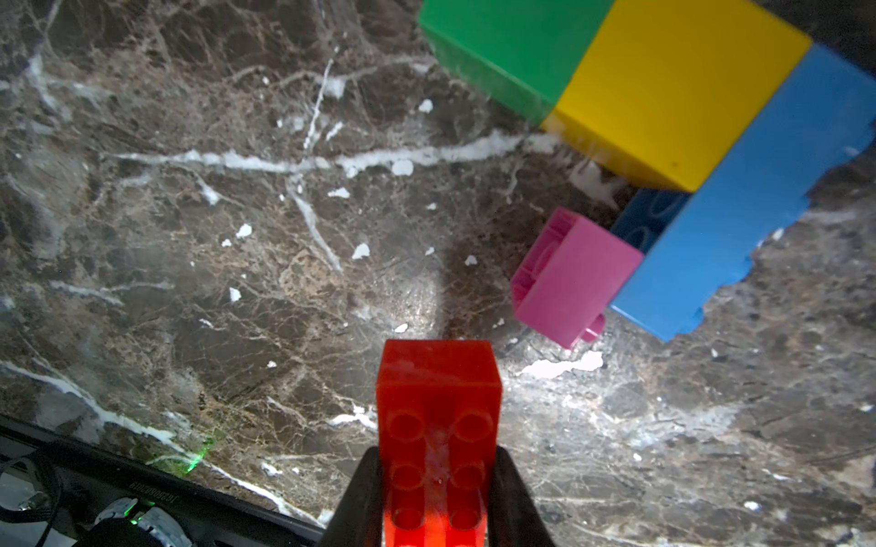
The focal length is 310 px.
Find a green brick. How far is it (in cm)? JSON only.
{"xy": [502, 53], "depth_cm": 7.3}
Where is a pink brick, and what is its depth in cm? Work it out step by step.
Pixel: (569, 279)
Edges: (539, 332), (603, 228)
Span in pixels = sqrt((603 - 539)**2 + (332 - 228)**2) = 122 px
Actual span ~ 3.2 cm
Depth = focal length * actual span / span in pixels = 310 * 3.2 / 122 = 8.1 cm
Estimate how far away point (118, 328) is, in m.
0.167
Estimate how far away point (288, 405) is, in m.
0.160
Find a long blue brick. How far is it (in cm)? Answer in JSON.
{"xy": [739, 198], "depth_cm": 7.1}
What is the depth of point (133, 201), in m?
0.141
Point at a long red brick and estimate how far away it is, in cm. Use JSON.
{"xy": [438, 426], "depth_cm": 7.6}
